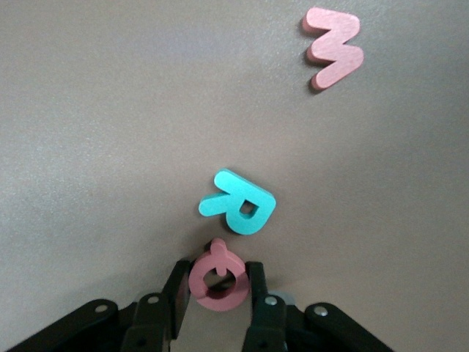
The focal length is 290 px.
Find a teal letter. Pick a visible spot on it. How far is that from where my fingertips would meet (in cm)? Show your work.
Where the fingertips would meet: pixel (218, 286), depth ≈ 16.4 cm
Teal letter: pixel (238, 206), depth ≈ 14.4 cm
Forward = object depth - fingertip depth = 14.4 - 16.4 = -2.0 cm
Right of the fingertips ≈ 1.1 cm
Down from the fingertips ≈ -4.8 cm
Distance = sqrt(forward^2 + right^2 + down^2) = sqrt((-2.0)^2 + 1.1^2 + (-4.8)^2) = 5.3 cm
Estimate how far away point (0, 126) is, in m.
0.139
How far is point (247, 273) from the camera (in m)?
0.154
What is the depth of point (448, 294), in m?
0.165
